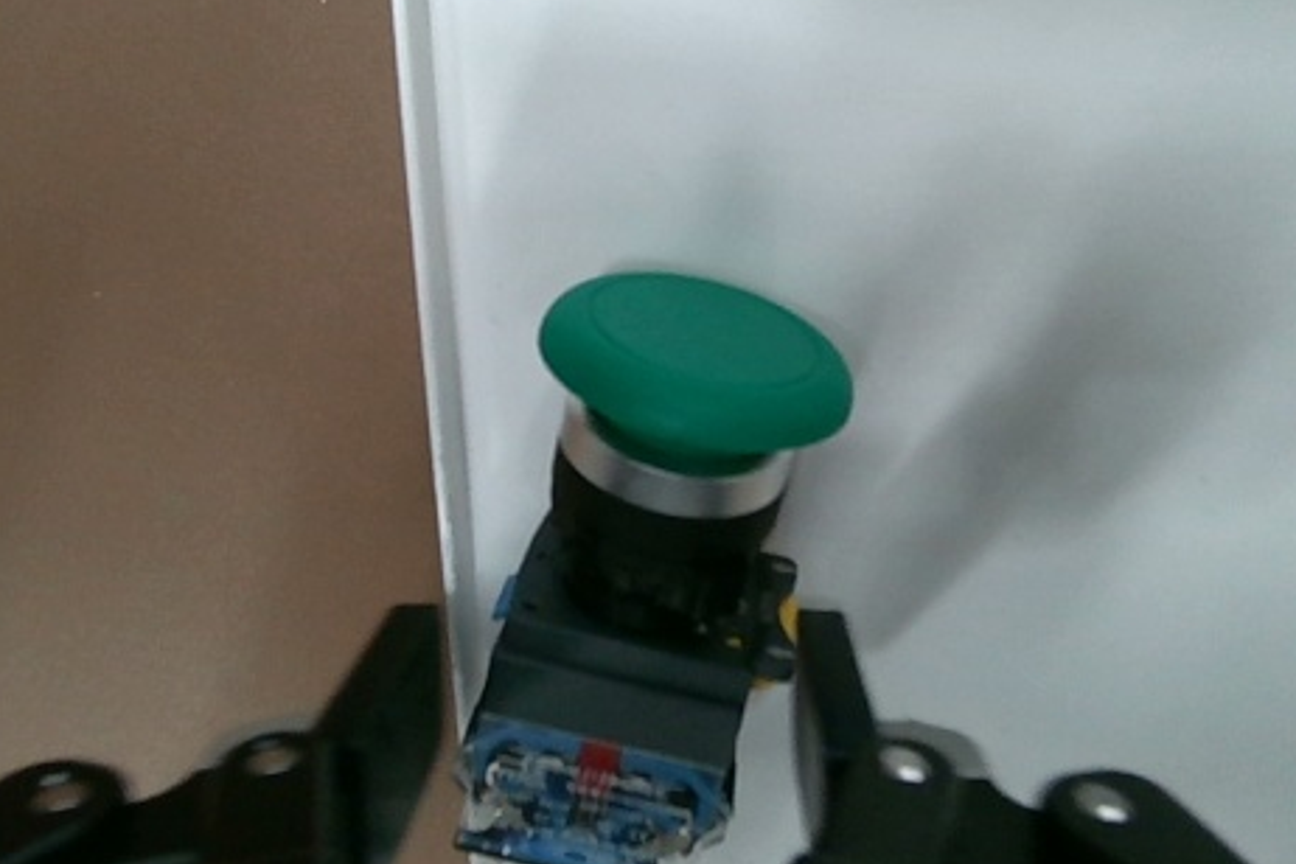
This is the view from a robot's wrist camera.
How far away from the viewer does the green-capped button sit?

Approx. 5.2 in.

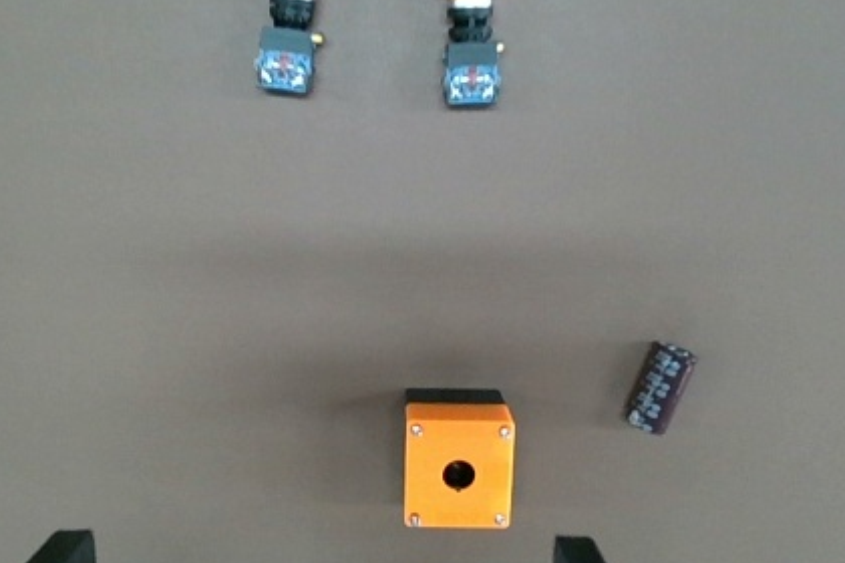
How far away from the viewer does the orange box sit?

Approx. 20.5 in.

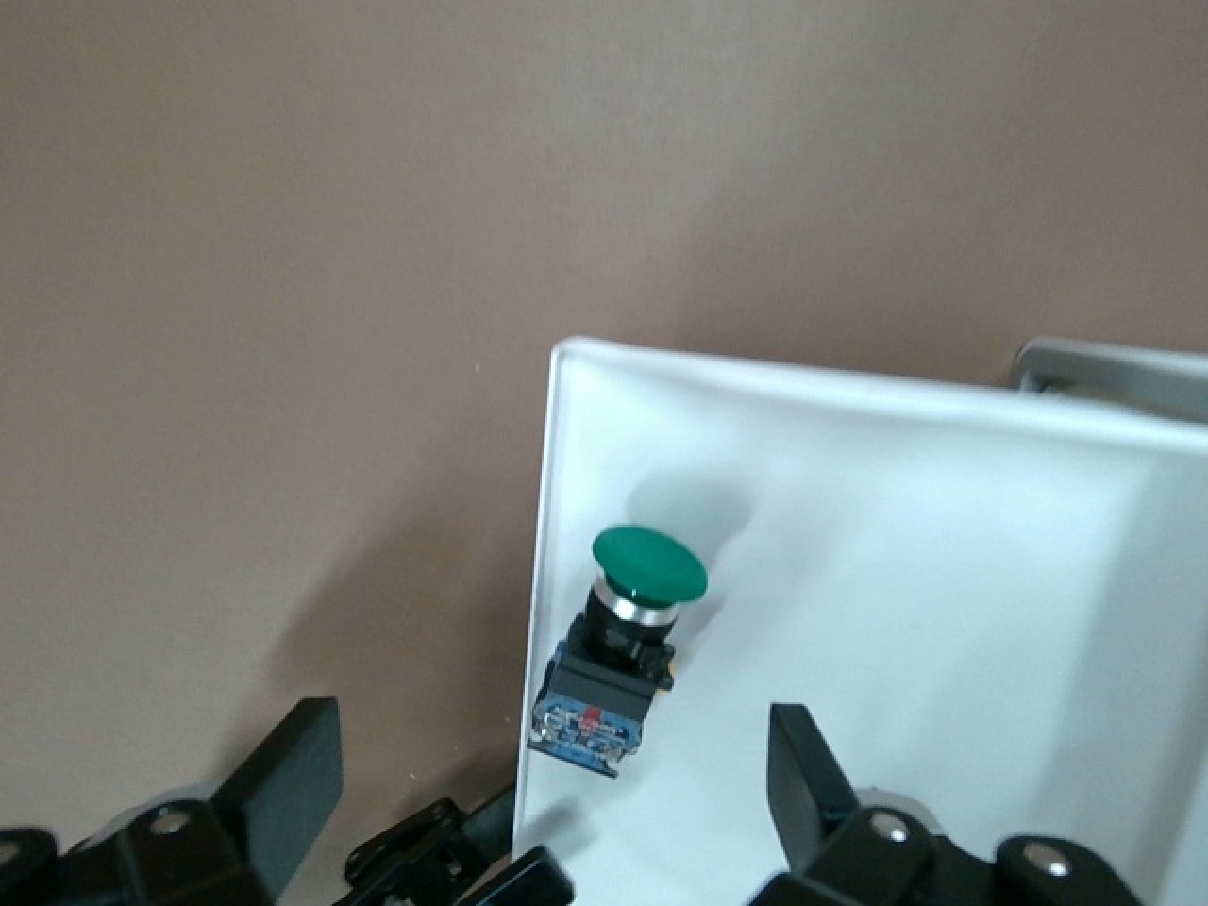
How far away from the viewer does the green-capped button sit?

Approx. 9.2 in.

